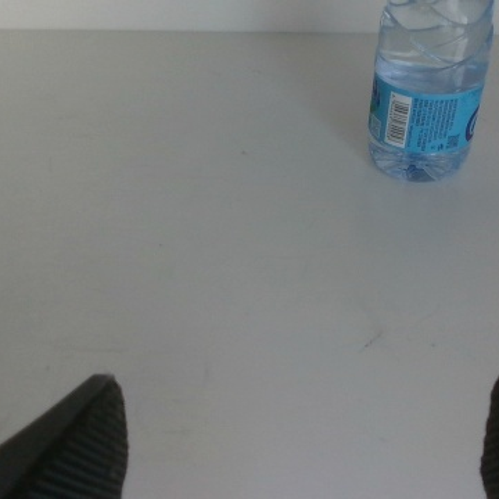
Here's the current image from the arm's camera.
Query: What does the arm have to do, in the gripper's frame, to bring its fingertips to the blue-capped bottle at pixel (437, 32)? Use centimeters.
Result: 7.9 centimeters to the right, then 6.2 centimeters up, then 25.8 centimeters forward
